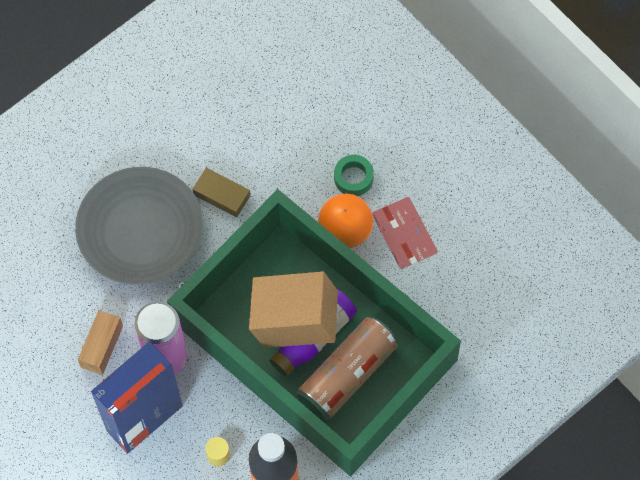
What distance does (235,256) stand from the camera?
2.460 meters

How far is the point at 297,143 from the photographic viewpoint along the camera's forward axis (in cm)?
256.6

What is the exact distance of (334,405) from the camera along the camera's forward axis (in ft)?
7.830

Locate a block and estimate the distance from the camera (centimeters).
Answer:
(100, 342), 243.2 centimeters

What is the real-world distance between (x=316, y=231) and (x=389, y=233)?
0.121 meters

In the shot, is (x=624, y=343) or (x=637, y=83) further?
(x=637, y=83)

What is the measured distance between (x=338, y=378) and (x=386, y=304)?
0.396 feet

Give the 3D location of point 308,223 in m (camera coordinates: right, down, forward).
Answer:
(-0.014, -0.020, 2.442)

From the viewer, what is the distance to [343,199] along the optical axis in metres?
2.470

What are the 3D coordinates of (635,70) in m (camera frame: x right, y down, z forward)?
(0.545, -0.293, 3.409)

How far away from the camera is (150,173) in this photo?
8.300 ft

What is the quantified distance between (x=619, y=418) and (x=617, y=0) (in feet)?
2.503

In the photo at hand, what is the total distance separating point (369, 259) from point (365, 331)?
0.128m

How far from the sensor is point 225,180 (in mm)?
2526

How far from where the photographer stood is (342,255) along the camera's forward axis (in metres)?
2.426

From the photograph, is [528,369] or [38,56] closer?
[528,369]

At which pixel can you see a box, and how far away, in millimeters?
[293, 309], 2364 millimeters

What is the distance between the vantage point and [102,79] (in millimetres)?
2605

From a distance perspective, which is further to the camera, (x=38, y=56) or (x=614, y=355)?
(x=38, y=56)
